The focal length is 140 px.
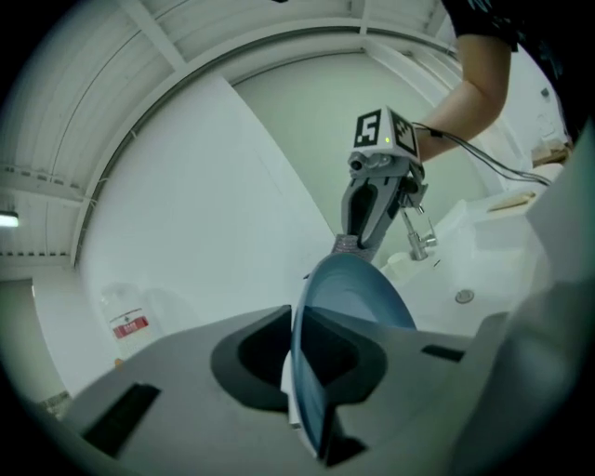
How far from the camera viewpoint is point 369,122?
0.511 feet

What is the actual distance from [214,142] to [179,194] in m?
0.321

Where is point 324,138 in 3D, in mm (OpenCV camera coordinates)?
(167, -574, 700)

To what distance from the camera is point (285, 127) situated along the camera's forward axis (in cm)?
72.6

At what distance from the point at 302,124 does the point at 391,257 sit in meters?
0.870

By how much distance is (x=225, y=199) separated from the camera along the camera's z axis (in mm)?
554

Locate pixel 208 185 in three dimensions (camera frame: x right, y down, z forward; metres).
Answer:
(-0.403, -0.241, 0.567)

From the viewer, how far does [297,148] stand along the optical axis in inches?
27.99

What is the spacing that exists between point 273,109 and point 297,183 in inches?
27.82

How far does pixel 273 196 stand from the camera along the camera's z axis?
53.6 cm

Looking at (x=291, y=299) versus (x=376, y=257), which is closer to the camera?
(x=291, y=299)

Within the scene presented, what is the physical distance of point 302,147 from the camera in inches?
27.90

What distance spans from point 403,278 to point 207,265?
30.10 inches

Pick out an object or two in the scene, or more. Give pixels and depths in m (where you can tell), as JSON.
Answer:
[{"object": "plate", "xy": [351, 296]}, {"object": "scrubber", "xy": [348, 245], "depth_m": 0.178}]

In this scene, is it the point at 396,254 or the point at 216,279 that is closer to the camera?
the point at 396,254

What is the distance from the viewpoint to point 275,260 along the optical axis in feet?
1.714

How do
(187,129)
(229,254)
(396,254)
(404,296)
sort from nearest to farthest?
(404,296), (396,254), (229,254), (187,129)

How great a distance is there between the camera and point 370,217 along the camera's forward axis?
0.576ft
